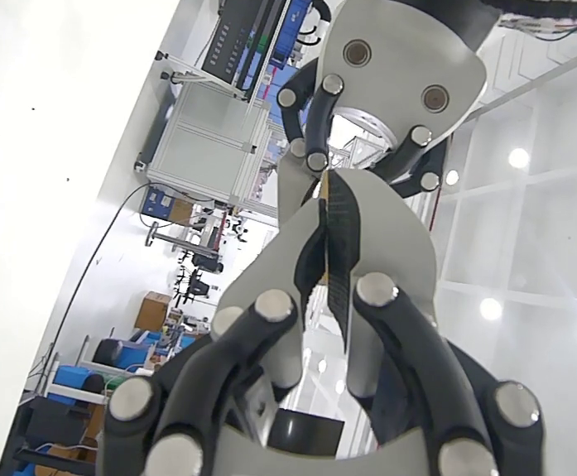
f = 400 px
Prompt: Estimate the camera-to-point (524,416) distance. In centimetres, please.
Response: about 6.8 cm

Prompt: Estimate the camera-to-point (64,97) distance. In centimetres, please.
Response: about 33.5 cm

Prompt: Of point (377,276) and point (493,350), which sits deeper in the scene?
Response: point (493,350)

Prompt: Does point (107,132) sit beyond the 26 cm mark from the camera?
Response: yes

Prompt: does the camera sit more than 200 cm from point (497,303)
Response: yes

